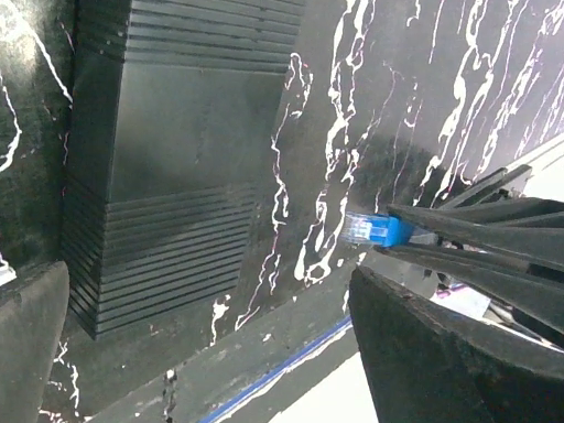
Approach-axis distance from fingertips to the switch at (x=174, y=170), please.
2.4 centimetres
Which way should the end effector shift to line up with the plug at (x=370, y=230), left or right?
right
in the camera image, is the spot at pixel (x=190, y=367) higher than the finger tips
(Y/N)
N
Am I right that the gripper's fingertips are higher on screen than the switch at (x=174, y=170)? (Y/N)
N
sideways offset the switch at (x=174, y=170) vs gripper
left by 1.0 centimetres
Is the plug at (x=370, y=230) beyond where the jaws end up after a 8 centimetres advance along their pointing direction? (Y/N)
N
